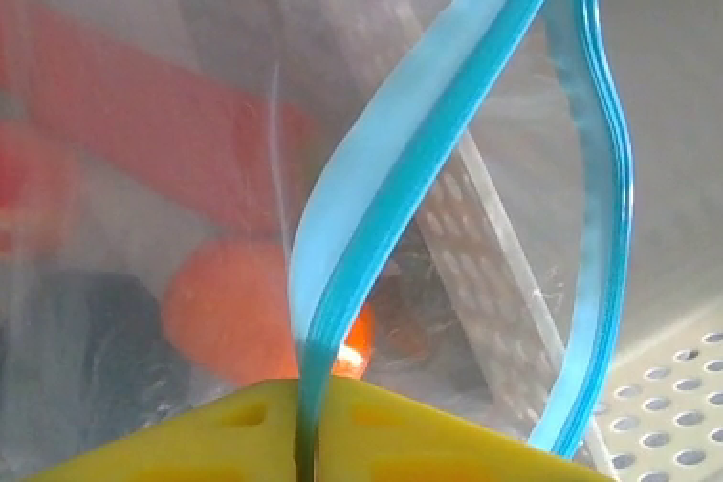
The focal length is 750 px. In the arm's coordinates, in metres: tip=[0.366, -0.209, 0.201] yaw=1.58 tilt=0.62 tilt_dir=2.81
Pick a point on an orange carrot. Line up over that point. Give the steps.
Orange carrot: at (111, 87)
Where the gripper would land: (185, 302)
Gap right in the picture ≈ -0.027 m
Gap up in the picture ≈ 0.075 m
Picture right, in the arm's axes = (cos(yaw), sin(yaw)) = (cos(1.58), sin(1.58)) = (-0.009, 1.000)
Picture up, in the arm's axes = (-sin(yaw), cos(yaw)) = (-1.000, -0.009)
Move = gap right · picture right + gap up · picture up = -0.027 · (-0.009, 1.000) + 0.075 · (-1.000, -0.009) = (-0.075, -0.028) m
New position = tip + move = (0.366, -0.209) + (-0.075, -0.028) = (0.291, -0.237) m
Distance to move = √((-0.075)² + (-0.028)²) = 0.080 m
Lined up already (within 0.02 m)? 0.080 ≥ 0.02, so no
